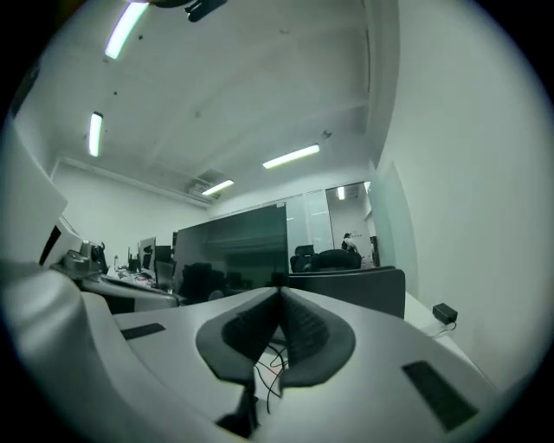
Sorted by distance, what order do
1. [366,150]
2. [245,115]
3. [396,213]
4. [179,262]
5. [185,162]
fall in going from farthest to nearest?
[185,162], [366,150], [245,115], [396,213], [179,262]

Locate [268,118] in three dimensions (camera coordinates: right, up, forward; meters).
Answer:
(-0.229, 2.396, 2.579)

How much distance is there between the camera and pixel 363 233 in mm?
2924

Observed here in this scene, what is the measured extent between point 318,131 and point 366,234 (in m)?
2.958

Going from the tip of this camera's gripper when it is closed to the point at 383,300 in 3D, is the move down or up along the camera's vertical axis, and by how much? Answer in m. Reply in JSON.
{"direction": "down", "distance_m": 0.171}

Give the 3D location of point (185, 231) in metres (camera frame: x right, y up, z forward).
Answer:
(-0.488, -0.049, 0.605)

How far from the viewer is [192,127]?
2.390m

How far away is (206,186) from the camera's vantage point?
4.432m

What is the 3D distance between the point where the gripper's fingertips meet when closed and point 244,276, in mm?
328

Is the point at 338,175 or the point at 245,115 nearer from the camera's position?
the point at 245,115

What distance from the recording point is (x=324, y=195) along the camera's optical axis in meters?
3.195

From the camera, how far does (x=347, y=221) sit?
3153mm

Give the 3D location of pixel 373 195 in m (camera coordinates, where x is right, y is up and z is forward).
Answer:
(2.146, 0.613, 2.564)

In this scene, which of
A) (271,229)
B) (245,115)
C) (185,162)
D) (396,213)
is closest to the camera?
(271,229)

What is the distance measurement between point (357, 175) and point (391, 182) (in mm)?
1137

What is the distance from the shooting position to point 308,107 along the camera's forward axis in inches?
91.16

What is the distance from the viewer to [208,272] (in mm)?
464

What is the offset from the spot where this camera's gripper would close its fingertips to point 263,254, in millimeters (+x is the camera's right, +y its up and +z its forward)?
(-38, -45, 278)

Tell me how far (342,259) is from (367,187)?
8.064ft

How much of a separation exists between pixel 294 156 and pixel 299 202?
3.950ft

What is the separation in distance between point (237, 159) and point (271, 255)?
169.70 inches

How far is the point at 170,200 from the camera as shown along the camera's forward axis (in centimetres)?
398.7

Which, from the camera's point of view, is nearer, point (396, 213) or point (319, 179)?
point (396, 213)

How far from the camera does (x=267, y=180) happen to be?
13.312ft

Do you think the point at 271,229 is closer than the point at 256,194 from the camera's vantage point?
Yes

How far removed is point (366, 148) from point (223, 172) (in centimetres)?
465.2

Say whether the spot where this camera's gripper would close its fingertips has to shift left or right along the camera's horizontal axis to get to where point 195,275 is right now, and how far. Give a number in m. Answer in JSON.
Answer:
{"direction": "left", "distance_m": 0.357}
